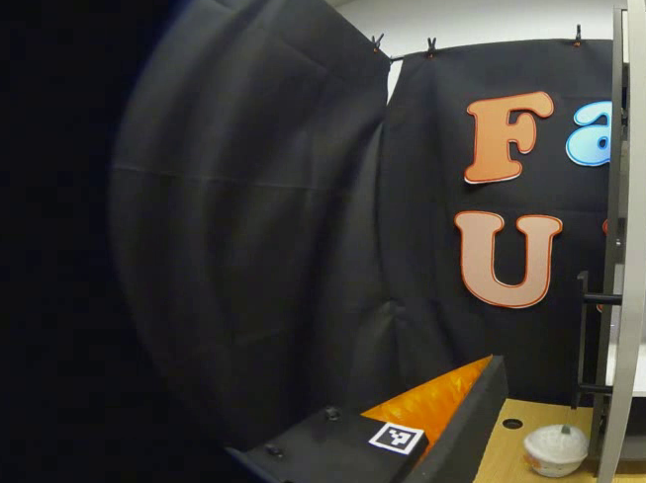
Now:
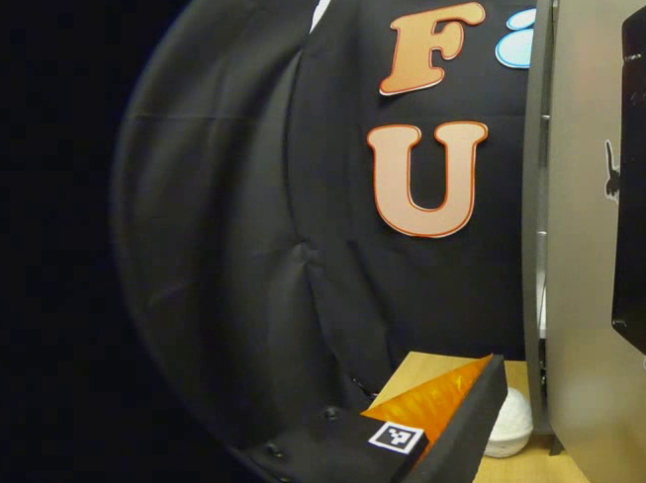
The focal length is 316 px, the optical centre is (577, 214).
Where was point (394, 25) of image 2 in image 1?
[470, 109]
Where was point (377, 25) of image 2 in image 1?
[452, 104]
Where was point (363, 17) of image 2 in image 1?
[438, 93]
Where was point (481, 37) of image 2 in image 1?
[552, 131]
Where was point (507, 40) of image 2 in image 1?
[576, 136]
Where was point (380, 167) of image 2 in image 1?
[467, 247]
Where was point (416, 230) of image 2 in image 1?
[498, 301]
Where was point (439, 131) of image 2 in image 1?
[520, 222]
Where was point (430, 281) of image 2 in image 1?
[506, 342]
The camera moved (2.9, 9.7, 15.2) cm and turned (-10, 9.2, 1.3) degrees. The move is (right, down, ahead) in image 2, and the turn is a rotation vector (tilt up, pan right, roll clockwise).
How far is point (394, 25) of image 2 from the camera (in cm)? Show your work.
Same point in image 1: (470, 109)
Lens distortion: too large to triangulate
Depth by eye: about 63.6 cm
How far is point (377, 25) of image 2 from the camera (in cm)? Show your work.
Same point in image 1: (452, 104)
Lens distortion: too large to triangulate
Depth by eye: about 62.7 cm
